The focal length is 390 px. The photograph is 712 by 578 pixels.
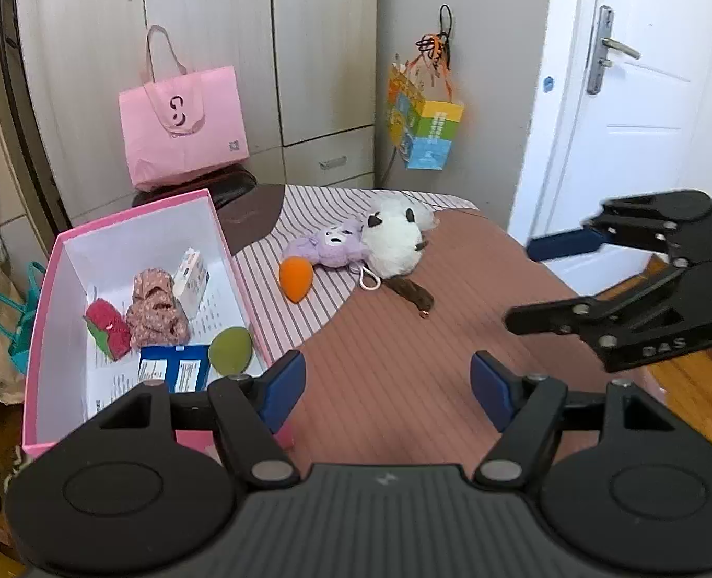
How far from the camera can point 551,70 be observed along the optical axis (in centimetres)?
62.6

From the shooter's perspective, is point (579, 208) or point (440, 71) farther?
point (579, 208)

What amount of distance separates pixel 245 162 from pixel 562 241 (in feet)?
3.501

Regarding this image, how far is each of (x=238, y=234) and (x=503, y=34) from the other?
0.682 meters

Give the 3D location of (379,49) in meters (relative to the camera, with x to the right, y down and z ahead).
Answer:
(0.066, -0.783, 1.108)

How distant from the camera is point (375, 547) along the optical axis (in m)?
0.046

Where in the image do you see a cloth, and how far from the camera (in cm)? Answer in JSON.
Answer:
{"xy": [327, 345], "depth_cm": 40.2}

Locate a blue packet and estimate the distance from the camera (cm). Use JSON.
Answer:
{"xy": [174, 376], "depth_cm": 34.1}

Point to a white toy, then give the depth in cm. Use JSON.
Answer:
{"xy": [393, 243], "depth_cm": 44.2}

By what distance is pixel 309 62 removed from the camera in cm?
101.5

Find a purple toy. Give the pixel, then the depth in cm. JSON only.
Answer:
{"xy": [330, 248], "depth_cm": 46.4}

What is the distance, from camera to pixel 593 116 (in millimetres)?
739

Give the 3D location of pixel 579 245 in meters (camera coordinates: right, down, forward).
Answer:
(0.143, -0.027, 0.221)

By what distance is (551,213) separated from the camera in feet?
2.975

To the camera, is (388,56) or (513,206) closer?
(513,206)

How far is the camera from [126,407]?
8.2 cm

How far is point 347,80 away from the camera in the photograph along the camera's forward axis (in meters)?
1.119

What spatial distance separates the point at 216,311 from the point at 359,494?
0.406 metres

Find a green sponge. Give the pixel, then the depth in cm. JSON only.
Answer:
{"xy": [231, 350], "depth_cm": 35.6}

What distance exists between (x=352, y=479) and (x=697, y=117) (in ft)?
5.333

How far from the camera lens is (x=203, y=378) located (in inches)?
13.53

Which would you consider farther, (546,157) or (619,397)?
(546,157)

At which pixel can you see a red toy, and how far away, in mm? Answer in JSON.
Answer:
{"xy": [108, 329], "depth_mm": 350}
